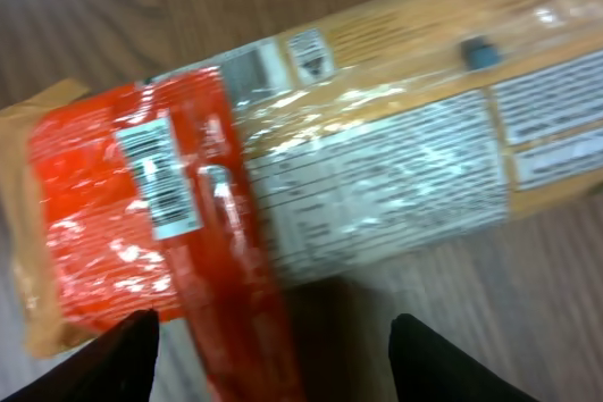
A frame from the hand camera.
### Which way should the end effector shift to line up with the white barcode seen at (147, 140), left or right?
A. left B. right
A

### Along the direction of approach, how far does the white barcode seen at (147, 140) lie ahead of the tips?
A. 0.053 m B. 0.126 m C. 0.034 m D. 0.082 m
C

